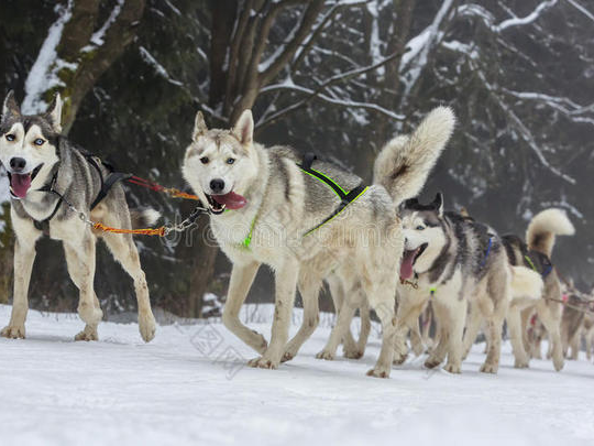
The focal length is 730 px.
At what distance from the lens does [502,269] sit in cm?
738

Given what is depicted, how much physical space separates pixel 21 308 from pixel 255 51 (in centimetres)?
732

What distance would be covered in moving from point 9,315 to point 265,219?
303 centimetres

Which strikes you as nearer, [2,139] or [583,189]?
[2,139]

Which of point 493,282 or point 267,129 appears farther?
point 267,129

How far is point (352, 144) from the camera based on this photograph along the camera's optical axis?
17033mm

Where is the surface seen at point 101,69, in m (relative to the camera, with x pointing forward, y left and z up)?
(8.96, 2.41, 1.89)

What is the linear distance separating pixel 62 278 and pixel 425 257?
7007 mm

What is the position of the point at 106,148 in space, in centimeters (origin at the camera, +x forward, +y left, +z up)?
(1113, 293, 115)

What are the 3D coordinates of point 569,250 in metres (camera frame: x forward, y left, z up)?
(20.89, -7.79, -0.79)

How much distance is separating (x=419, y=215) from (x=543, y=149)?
47.2 feet

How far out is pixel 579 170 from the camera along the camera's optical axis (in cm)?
2072

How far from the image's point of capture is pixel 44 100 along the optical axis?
8.14m

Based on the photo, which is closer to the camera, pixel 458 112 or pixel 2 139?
pixel 2 139

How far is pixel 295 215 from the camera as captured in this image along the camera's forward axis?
4418 millimetres

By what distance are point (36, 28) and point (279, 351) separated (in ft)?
24.6

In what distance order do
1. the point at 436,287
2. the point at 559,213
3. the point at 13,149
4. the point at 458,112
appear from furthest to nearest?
the point at 458,112 → the point at 559,213 → the point at 436,287 → the point at 13,149

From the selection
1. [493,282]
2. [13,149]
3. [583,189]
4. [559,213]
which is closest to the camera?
[13,149]

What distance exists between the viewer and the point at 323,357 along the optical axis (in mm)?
5886

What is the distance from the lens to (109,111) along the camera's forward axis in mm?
11013

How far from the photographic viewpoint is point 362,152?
1578 centimetres

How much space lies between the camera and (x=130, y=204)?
12053mm

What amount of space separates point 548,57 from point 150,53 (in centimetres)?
1354
